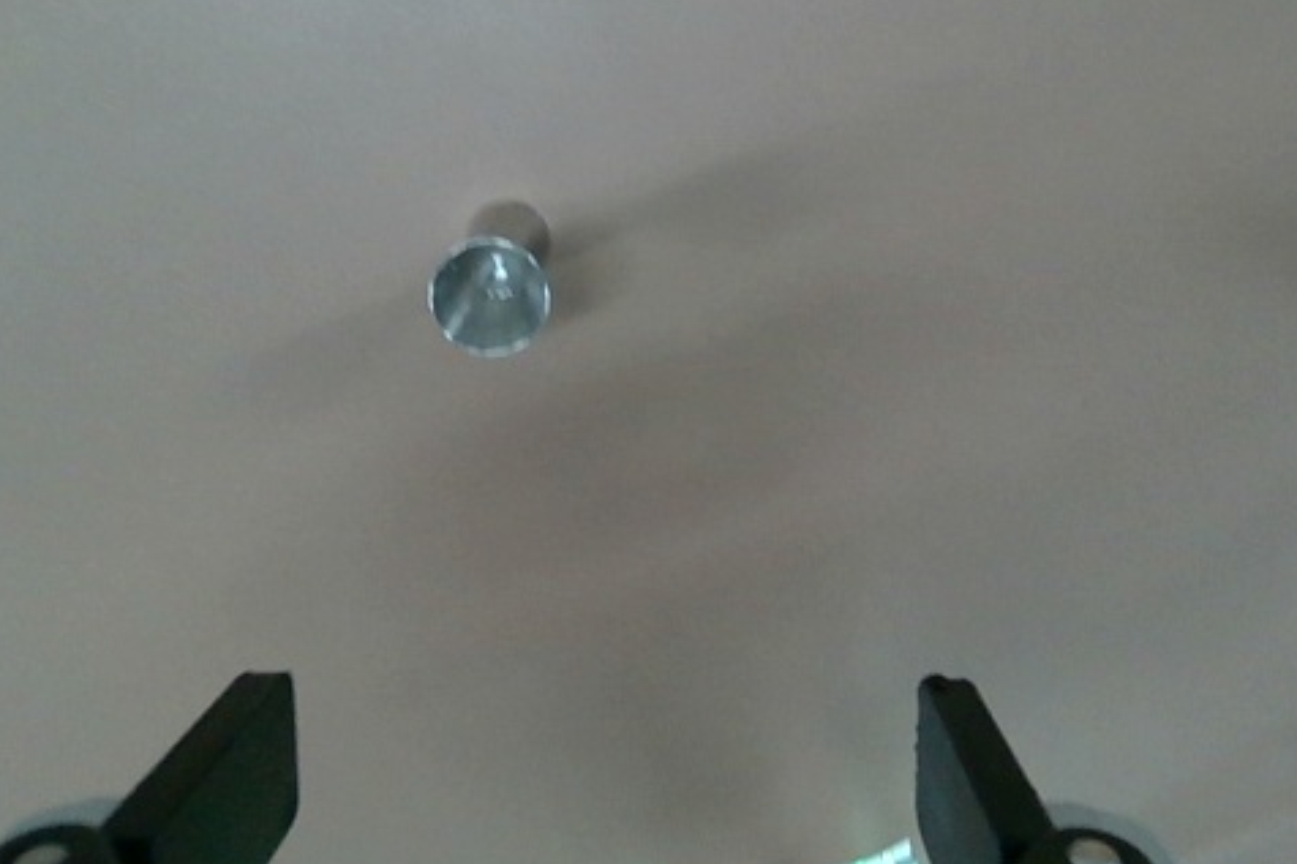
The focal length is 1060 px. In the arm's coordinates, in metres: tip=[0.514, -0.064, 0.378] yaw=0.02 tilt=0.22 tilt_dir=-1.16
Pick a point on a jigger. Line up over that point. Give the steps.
Jigger: pixel (494, 284)
Going straight down, the gripper lands at: (594, 201)
Gap right in the picture ≈ -0.042 m
Gap up in the picture ≈ -0.011 m
Picture right, in the arm's axes = (cos(yaw), sin(yaw)) = (cos(0.02), sin(0.02)) = (1.000, 0.020)
Picture up, in the arm's axes = (-sin(yaw), cos(yaw)) = (-0.020, 1.000)
Move = gap right × picture right + gap up × picture up = -0.042 × (1.000, 0.020) + (-0.011) × (-0.020, 1.000) = (-0.042, -0.012) m
New position = tip + move = (0.514, -0.064) + (-0.042, -0.012) = (0.472, -0.076) m
Distance to move = √((-0.042)² + (-0.012)²) = 0.044 m
Lined up already (within 0.02 m)? 0.044 ≥ 0.02, so no
